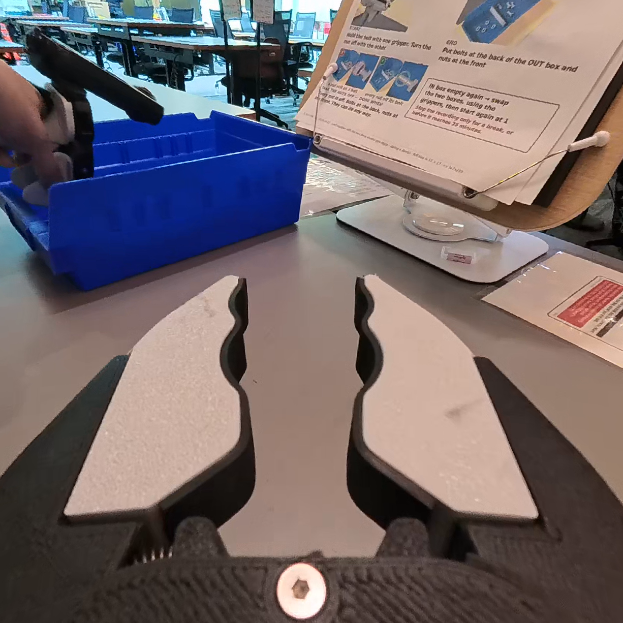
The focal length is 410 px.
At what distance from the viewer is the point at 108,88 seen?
387 millimetres

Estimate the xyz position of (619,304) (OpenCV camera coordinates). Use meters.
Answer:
(0.293, -0.007, 0.400)

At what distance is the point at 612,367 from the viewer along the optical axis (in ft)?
1.07

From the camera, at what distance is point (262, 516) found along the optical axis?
212 mm

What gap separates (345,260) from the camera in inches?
17.52

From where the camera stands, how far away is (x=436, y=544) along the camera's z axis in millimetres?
67

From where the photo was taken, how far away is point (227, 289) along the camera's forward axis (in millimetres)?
117

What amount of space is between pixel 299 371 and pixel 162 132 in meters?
0.42

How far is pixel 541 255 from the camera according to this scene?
47.6cm

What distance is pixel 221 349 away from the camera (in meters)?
0.09

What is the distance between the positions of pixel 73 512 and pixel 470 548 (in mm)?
59

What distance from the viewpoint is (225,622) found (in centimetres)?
4.7

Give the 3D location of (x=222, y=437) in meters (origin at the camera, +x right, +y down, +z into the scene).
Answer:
(-0.016, 0.023, 0.074)

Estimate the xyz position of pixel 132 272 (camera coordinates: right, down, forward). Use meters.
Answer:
(-0.174, -0.038, 0.391)

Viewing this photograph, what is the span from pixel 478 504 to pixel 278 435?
20.0 centimetres
